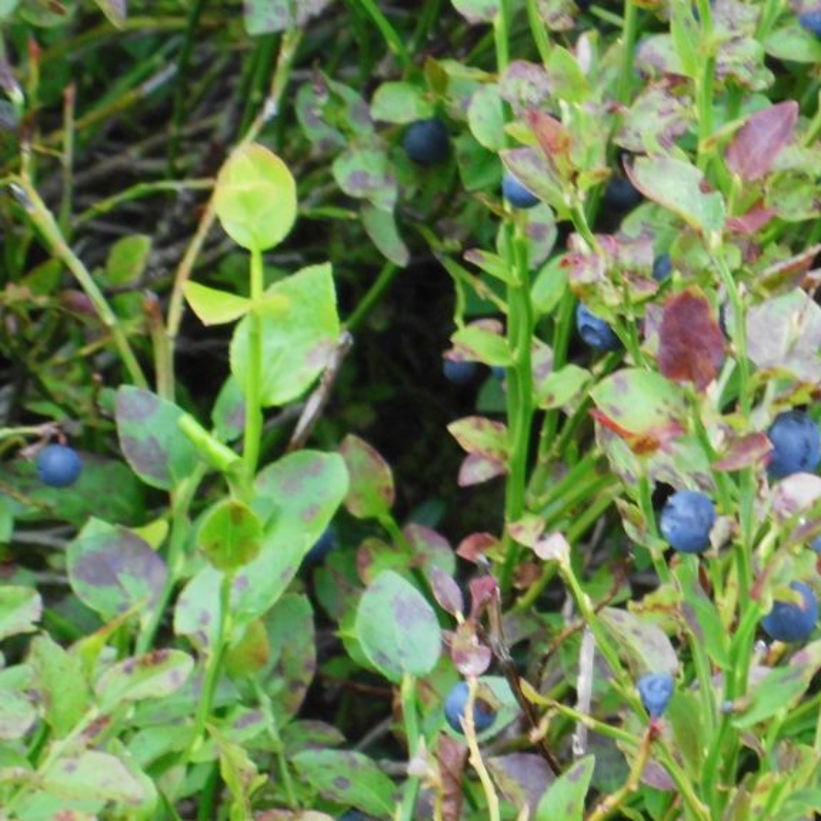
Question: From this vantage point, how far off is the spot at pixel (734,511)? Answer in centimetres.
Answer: 40.2 centimetres

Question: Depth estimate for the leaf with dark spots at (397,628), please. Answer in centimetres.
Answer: 42.4 centimetres

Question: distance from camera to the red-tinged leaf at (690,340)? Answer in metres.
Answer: 0.385 metres

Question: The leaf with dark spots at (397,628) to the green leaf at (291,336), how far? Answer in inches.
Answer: 2.0 inches

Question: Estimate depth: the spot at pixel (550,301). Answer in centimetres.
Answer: 49.6 centimetres

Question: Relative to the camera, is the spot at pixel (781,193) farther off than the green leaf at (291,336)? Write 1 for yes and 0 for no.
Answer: 1

